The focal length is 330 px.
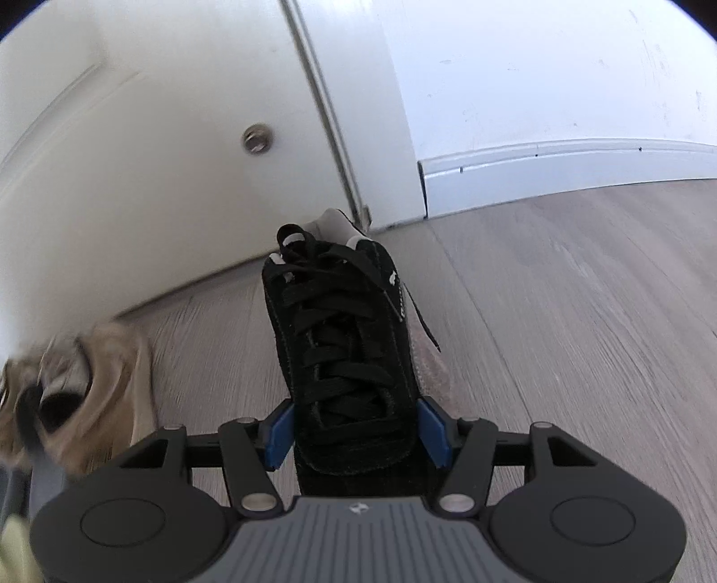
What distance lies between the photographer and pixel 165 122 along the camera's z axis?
0.226 meters

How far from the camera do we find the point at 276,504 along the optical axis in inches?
2.17

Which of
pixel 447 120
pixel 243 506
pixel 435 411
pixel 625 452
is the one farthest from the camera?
pixel 447 120

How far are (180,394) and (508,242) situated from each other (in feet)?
1.027

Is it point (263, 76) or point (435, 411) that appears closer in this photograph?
point (435, 411)

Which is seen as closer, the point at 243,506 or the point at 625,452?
the point at 243,506

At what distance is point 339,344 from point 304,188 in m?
0.223

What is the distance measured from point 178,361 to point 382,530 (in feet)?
0.932

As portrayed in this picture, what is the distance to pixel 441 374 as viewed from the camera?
0.658ft

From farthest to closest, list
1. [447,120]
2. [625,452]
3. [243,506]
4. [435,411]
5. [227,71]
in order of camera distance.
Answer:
[447,120]
[227,71]
[625,452]
[435,411]
[243,506]

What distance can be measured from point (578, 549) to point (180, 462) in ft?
0.280

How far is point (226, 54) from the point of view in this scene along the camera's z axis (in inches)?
7.74

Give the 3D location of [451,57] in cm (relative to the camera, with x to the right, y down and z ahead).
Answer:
(8.2, -24.4, 22.6)

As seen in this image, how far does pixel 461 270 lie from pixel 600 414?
0.157m

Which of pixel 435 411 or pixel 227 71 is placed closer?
pixel 435 411

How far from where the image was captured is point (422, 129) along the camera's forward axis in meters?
0.273

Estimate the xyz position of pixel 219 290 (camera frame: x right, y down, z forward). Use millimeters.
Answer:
(-153, -36, 334)

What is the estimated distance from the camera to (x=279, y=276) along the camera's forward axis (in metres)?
0.141

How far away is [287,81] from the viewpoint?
22.6cm

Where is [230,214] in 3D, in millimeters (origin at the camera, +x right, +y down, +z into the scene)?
(-133, -110, 305)

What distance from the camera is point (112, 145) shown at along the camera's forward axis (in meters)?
0.224

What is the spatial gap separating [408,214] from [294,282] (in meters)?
0.222

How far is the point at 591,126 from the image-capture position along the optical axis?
268 millimetres
